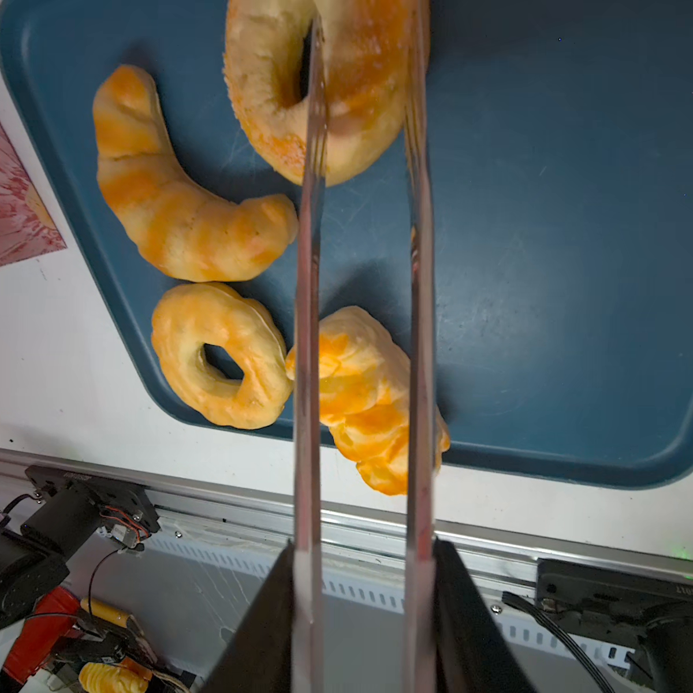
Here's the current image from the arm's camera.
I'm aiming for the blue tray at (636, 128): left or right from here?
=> Right.
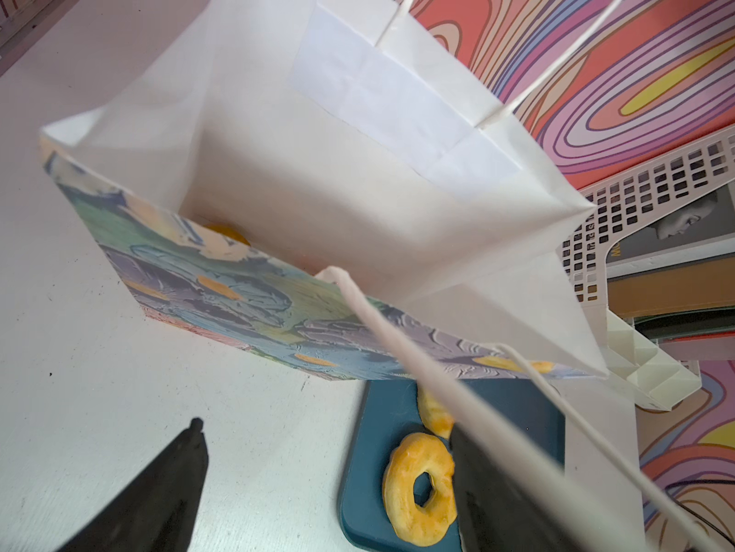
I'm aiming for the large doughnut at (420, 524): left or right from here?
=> Right.
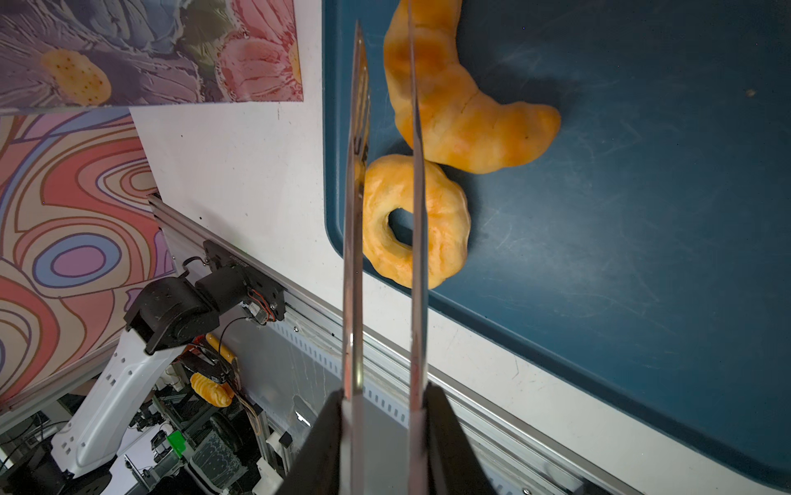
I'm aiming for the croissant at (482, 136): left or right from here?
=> Right.
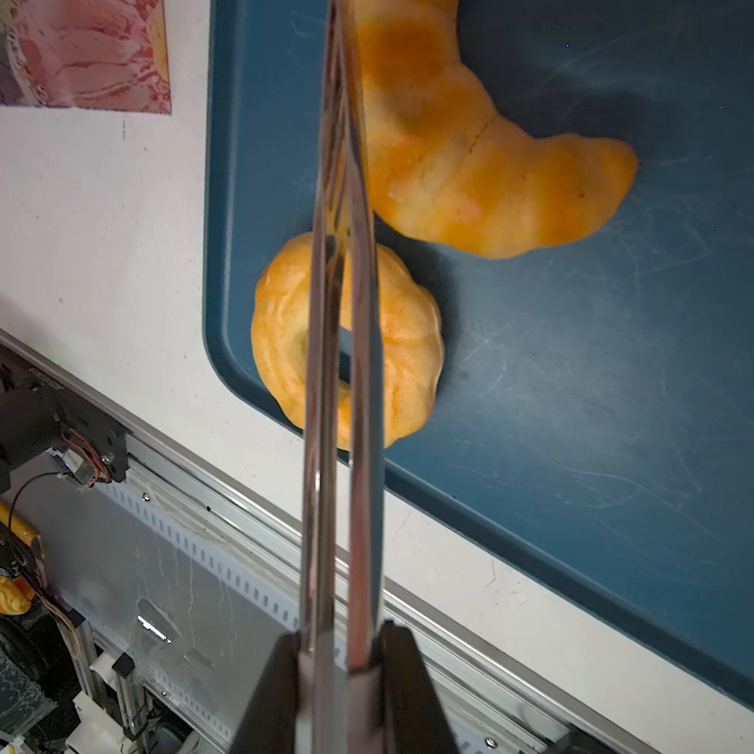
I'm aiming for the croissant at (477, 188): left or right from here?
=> Right.
